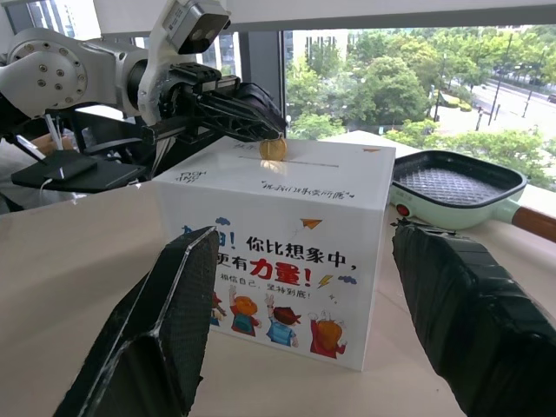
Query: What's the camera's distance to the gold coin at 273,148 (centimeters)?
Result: 26.8 cm
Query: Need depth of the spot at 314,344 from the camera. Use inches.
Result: 10.4 in
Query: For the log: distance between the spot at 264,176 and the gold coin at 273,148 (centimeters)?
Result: 3.6 cm
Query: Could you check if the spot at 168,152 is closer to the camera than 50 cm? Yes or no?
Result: Yes
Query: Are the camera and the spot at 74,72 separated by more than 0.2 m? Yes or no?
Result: Yes
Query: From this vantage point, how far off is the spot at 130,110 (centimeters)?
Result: 30.3 cm
